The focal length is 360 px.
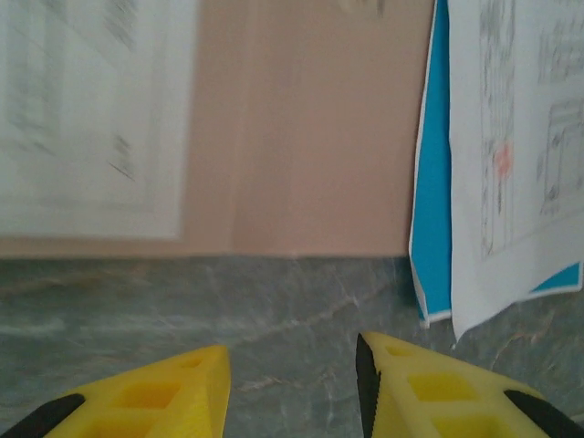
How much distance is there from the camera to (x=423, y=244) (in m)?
0.19

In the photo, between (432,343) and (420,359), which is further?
(432,343)

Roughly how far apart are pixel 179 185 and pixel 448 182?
0.476 feet

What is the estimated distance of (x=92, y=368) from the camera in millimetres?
126

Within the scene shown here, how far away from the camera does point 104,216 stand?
0.12 metres

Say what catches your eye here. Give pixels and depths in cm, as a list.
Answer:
- folder [301,137]: 15.0 cm

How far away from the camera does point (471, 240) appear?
0.22 meters

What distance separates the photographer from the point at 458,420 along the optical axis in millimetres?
57

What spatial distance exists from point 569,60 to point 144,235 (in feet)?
0.93

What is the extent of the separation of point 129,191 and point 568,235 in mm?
311

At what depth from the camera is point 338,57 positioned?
0.15 m

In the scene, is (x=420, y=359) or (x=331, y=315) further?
(x=331, y=315)

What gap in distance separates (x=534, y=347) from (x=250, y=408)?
0.24 metres

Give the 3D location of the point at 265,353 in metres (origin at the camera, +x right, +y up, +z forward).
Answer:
(-0.010, -0.060, 0.160)

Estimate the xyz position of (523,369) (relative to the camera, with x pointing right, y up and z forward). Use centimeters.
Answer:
(18.2, -11.5, 27.4)

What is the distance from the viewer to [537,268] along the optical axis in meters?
0.26

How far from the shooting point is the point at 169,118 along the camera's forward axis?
124 mm

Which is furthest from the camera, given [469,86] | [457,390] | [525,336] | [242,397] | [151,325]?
[525,336]
